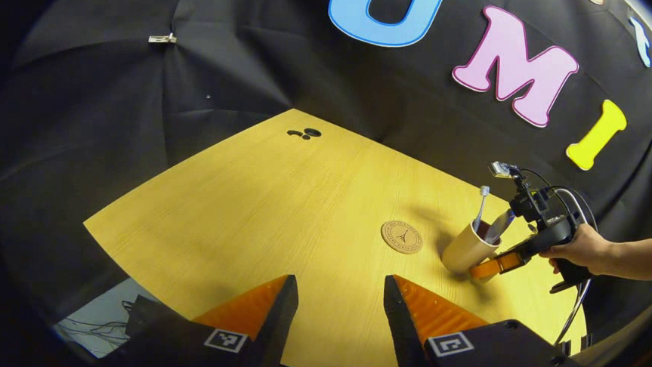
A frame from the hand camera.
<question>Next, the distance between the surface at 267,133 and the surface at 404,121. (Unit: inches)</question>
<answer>16.5 inches</answer>
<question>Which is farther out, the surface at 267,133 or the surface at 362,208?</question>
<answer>The surface at 267,133</answer>
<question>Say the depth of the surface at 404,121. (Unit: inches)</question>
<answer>27.9 inches</answer>
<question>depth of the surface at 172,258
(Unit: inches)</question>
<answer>10.8 inches</answer>
